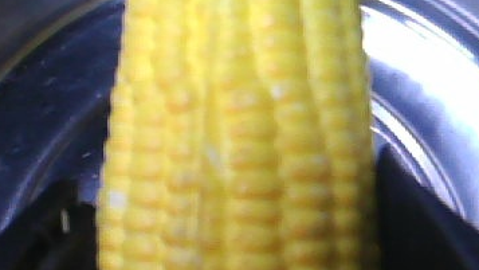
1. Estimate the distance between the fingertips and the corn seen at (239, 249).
Close to 3.2 centimetres.
